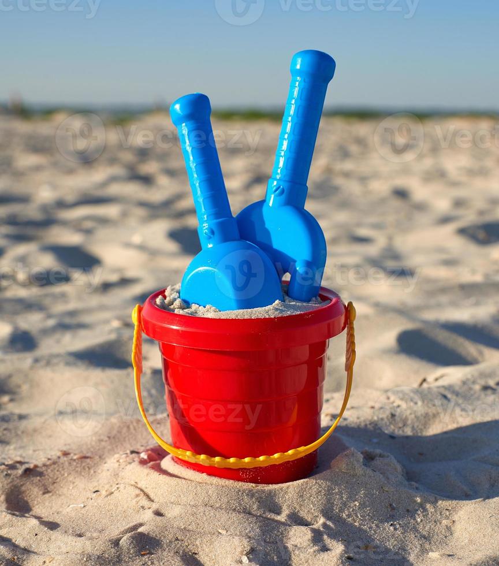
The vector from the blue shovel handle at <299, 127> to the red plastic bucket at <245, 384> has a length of 20.9 cm.
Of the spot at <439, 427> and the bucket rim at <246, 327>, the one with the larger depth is the spot at <439, 427>.
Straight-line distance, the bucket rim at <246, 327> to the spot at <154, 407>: 26.6 cm.
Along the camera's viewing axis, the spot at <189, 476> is 77.1 cm out.
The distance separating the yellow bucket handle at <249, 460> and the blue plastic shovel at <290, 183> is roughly 22.1 cm.
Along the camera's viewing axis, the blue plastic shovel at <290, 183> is 78.1 cm out.
